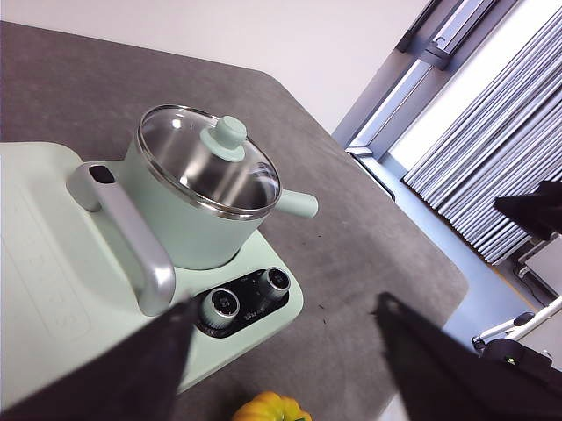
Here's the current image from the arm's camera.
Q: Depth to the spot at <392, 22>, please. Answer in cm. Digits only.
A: 142.0
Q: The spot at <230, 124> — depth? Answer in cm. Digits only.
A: 39.1
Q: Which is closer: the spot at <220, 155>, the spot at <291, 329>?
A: spot at <220, 155>
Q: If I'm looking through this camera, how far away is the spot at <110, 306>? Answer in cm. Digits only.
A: 29.9
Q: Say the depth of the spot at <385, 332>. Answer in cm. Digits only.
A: 11.6
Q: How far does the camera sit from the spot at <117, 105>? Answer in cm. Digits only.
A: 62.9
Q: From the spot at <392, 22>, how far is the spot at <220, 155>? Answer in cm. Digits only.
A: 128.1
